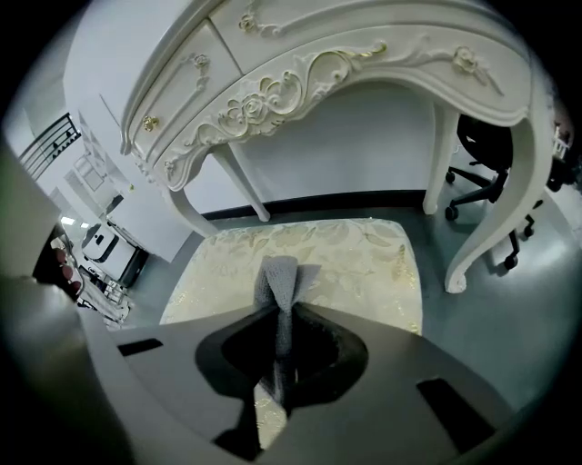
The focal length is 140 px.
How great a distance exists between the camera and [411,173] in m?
0.464

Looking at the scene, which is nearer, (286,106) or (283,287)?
(283,287)

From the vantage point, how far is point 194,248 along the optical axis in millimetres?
1148

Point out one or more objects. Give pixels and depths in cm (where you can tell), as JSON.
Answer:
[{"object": "cloth", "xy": [278, 272], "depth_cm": 10.8}, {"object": "dressing table", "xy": [299, 73]}, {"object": "black office chair", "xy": [482, 146]}, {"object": "seat", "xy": [356, 254], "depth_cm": 11.5}]

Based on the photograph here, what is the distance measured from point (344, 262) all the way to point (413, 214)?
718 millimetres

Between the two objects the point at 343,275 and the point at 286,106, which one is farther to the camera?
the point at 286,106

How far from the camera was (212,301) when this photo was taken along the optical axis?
14.3cm

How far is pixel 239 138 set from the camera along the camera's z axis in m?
0.185

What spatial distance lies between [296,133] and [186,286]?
2.113 ft

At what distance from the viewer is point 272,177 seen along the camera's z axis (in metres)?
0.735

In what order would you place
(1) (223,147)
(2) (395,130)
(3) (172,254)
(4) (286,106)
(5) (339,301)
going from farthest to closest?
(3) (172,254), (1) (223,147), (2) (395,130), (4) (286,106), (5) (339,301)

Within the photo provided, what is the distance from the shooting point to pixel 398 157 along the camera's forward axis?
1.443 feet

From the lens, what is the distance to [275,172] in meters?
0.699

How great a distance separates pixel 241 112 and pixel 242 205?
92.1 centimetres

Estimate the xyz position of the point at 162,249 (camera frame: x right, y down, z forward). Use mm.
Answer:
(-1278, 151, 1091)

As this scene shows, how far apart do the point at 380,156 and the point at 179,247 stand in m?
1.811

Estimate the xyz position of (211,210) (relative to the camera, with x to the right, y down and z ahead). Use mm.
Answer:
(-744, -233, 1206)

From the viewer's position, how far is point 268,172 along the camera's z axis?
71.2 centimetres
